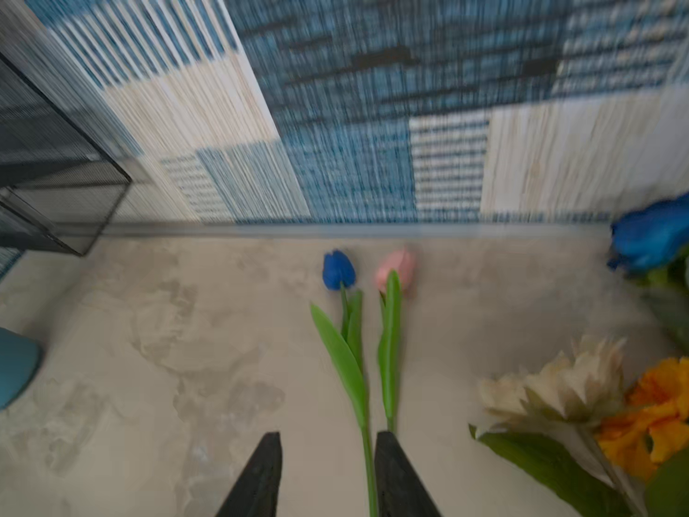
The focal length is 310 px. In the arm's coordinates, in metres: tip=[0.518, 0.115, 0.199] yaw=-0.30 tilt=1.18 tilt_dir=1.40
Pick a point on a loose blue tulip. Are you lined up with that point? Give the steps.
Loose blue tulip: at (338, 270)
Where the gripper would land, going straight down: (395, 512)
Error right in the image ≈ -0.028 m
Error up in the image ≈ 0.188 m
Image right, in the arm's axes = (cos(yaw), sin(yaw)) = (cos(-0.30), sin(-0.30)) = (0.955, -0.296)
Image up, in the arm's axes = (-sin(yaw), cos(yaw)) = (0.296, 0.955)
Move = error right · image right + error up · image up = -0.028 · (0.955, -0.296) + 0.188 · (0.296, 0.955) = (0.029, 0.188) m
Goal = tip + move = (0.518, 0.115) + (0.029, 0.188) = (0.547, 0.303) m
Distance to move = √(0.029² + 0.188²) = 0.190 m
Lined up (within 0.02 m)? 0.190 ≥ 0.02, so no
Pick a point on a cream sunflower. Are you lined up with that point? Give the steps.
Cream sunflower: at (563, 381)
Where the gripper would land, going straight down: (395, 512)
Error right in the image ≈ 0.109 m
Error up in the image ≈ 0.047 m
Image right, in the arm's axes = (cos(yaw), sin(yaw)) = (cos(-0.30), sin(-0.30)) = (0.955, -0.296)
Image up, in the arm's axes = (-sin(yaw), cos(yaw)) = (0.296, 0.955)
Move = error right · image right + error up · image up = 0.109 · (0.955, -0.296) + 0.047 · (0.296, 0.955) = (0.118, 0.013) m
Goal = tip + move = (0.518, 0.115) + (0.118, 0.013) = (0.636, 0.128) m
Distance to move = √(0.118² + 0.013²) = 0.119 m
Lined up (within 0.02 m)? 0.119 ≥ 0.02, so no
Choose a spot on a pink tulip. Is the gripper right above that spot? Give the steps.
Pink tulip: at (398, 264)
Where the gripper would land, going straight down: (395, 512)
Error right in the image ≈ 0.033 m
Error up in the image ≈ 0.184 m
Image right, in the arm's axes = (cos(yaw), sin(yaw)) = (cos(-0.30), sin(-0.30)) = (0.955, -0.296)
Image up, in the arm's axes = (-sin(yaw), cos(yaw)) = (0.296, 0.955)
Move = error right · image right + error up · image up = 0.033 · (0.955, -0.296) + 0.184 · (0.296, 0.955) = (0.086, 0.166) m
Goal = tip + move = (0.518, 0.115) + (0.086, 0.166) = (0.604, 0.281) m
Distance to move = √(0.086² + 0.166²) = 0.187 m
Lined up (within 0.02 m)? 0.187 ≥ 0.02, so no
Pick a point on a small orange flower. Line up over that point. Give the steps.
Small orange flower: at (669, 406)
Where the gripper would land, going straight down: (395, 512)
Error right in the image ≈ 0.159 m
Error up in the image ≈ 0.034 m
Image right, in the arm's axes = (cos(yaw), sin(yaw)) = (cos(-0.30), sin(-0.30)) = (0.955, -0.296)
Image up, in the arm's axes = (-sin(yaw), cos(yaw)) = (0.296, 0.955)
Move = error right · image right + error up · image up = 0.159 · (0.955, -0.296) + 0.034 · (0.296, 0.955) = (0.162, -0.015) m
Goal = tip + move = (0.518, 0.115) + (0.162, -0.015) = (0.680, 0.100) m
Distance to move = √(0.162² + (-0.015)²) = 0.163 m
Lined up before moving (within 0.02 m)? 0.163 ≥ 0.02, so no
